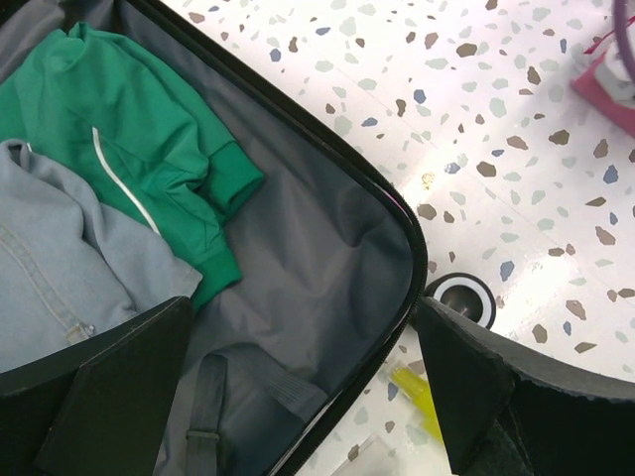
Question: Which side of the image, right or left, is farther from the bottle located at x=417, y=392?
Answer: Left.

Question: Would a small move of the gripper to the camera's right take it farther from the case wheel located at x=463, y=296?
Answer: No.

